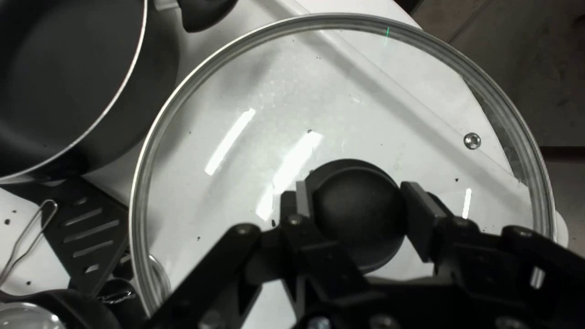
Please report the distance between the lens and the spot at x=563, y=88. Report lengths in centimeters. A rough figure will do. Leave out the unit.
111
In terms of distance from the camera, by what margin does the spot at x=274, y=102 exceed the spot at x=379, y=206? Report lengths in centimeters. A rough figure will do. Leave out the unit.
17
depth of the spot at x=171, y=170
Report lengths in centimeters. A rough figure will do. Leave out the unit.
33
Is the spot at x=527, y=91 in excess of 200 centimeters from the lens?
no
